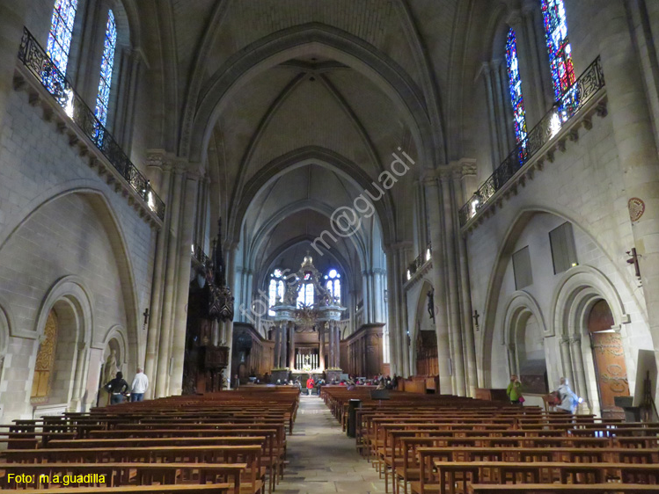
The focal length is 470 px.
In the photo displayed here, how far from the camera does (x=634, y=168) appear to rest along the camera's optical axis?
21.7ft

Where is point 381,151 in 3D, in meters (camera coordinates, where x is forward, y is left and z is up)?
(24.10, -2.67, 4.92)

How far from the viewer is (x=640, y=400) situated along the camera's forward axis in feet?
22.5

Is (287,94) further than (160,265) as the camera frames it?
Yes

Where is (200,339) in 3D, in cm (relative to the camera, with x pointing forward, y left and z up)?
(1796, 497, -357)

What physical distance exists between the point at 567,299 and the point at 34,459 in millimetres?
9460

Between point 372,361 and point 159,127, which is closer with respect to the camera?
point 159,127

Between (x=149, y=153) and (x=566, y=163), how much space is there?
12008 mm

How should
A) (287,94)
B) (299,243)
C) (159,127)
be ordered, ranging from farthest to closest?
1. (299,243)
2. (287,94)
3. (159,127)

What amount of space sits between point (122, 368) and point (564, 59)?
13.2 m

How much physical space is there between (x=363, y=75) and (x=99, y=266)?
13.3 m

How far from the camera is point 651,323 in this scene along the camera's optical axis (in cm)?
616

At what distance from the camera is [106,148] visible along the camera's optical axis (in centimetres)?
1122

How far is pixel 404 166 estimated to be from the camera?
2316 centimetres

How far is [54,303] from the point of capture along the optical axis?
30.1 ft

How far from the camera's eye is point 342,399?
12188 millimetres

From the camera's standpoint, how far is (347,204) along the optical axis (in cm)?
3203

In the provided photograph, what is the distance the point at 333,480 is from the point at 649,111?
21.6ft

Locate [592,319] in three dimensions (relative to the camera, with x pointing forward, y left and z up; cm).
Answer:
(933, -525, -145)

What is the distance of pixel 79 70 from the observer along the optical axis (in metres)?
10.5

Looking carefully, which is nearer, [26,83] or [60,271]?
[26,83]

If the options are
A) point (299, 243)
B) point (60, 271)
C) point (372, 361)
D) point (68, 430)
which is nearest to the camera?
point (68, 430)

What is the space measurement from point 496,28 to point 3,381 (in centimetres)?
1520
